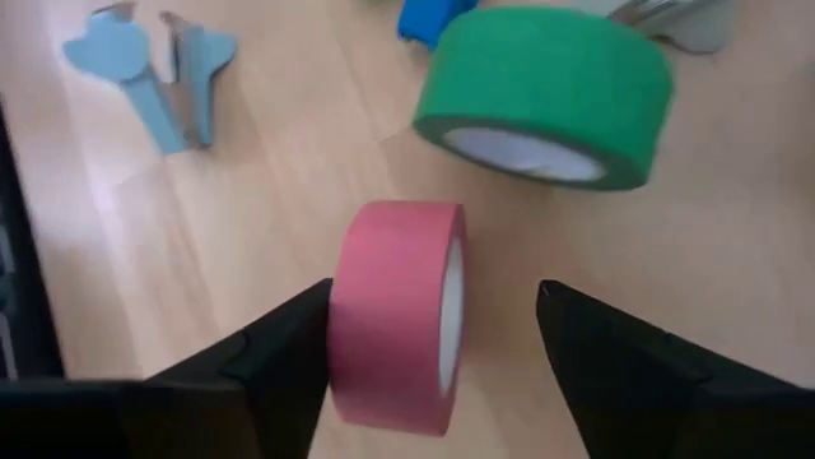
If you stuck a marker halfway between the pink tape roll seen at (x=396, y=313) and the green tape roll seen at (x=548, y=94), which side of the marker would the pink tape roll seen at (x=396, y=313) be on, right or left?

left

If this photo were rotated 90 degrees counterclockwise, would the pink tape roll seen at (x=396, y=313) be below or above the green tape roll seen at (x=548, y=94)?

below

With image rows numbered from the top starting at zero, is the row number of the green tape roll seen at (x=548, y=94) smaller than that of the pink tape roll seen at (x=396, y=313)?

yes

